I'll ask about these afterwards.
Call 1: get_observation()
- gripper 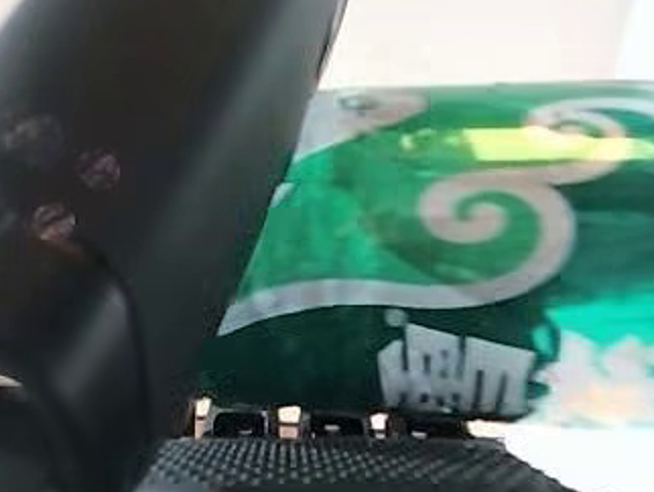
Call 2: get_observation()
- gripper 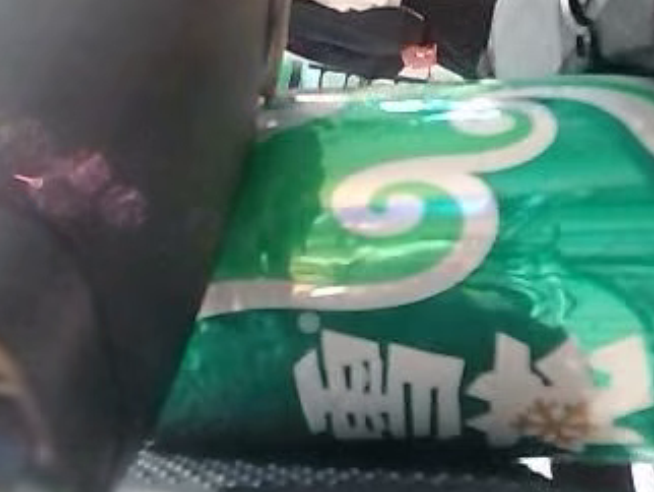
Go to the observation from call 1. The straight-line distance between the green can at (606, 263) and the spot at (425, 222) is 25mm.
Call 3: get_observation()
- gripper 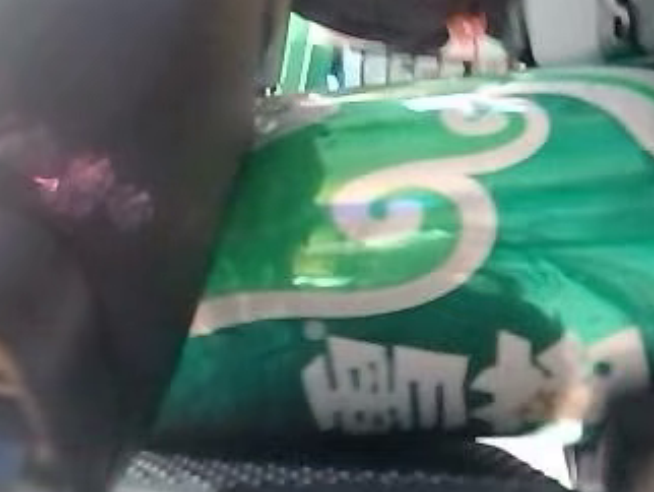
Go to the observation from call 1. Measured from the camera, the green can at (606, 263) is 89mm away.
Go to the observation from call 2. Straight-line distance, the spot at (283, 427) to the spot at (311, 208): 25mm.
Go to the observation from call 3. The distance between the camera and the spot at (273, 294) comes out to 71mm.
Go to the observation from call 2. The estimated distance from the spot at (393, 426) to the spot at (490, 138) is 34mm.
